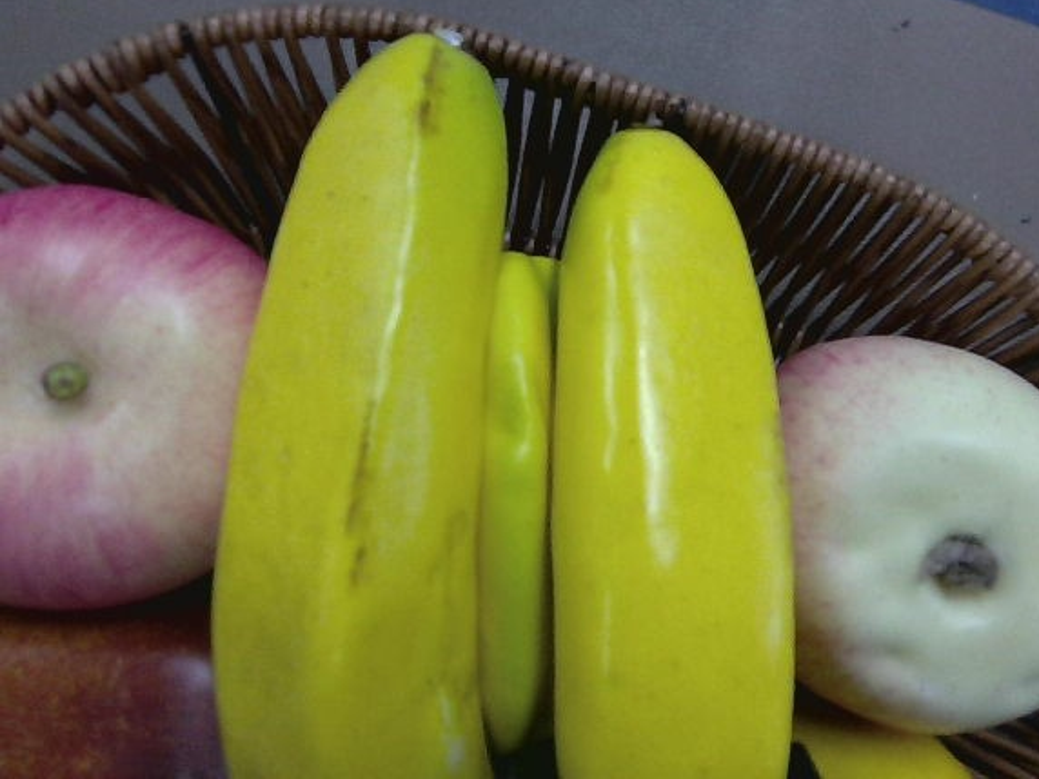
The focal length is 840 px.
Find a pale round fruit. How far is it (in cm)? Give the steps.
Position in the image: (963, 542)
Edges: (944, 346), (969, 728)
Apparent span = sqrt((969 - 944)^2 + (728 - 346)^2) = 383 px
Real span: about 7.0 cm
Distance = focal length * real span / apparent span = 840 * 7.0 / 383 = 15.4 cm
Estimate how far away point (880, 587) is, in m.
0.15
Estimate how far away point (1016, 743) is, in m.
0.20
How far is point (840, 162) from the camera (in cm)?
18.5
